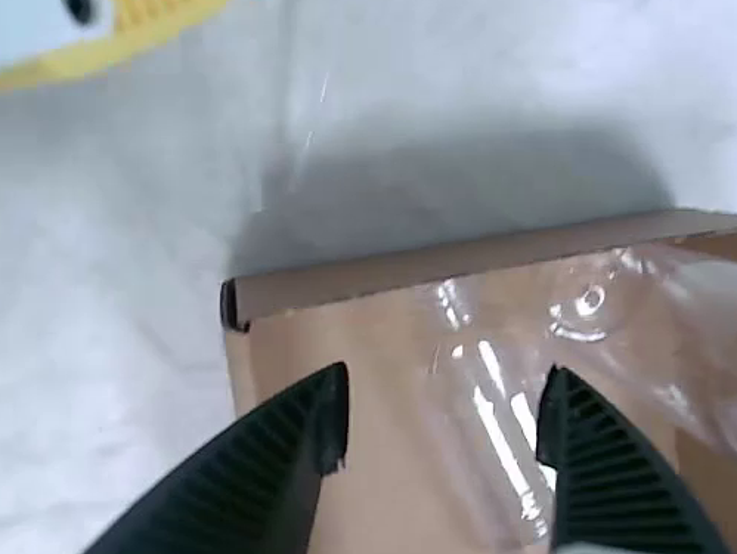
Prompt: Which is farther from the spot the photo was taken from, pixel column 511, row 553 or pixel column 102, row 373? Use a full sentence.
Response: For pixel column 511, row 553 versus pixel column 102, row 373, the deeper object is pixel column 511, row 553.

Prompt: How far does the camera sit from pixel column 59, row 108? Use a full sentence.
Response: From where the picture was taken, pixel column 59, row 108 is about 17.8 cm away.

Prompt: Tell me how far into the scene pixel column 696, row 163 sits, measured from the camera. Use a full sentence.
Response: Seen from the camera, pixel column 696, row 163 lies at a depth of 22.1 cm.

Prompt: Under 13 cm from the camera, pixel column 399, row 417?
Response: no

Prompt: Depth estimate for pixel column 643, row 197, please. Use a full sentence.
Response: Pixel column 643, row 197 lies at roughly 22.0 cm from the camera.

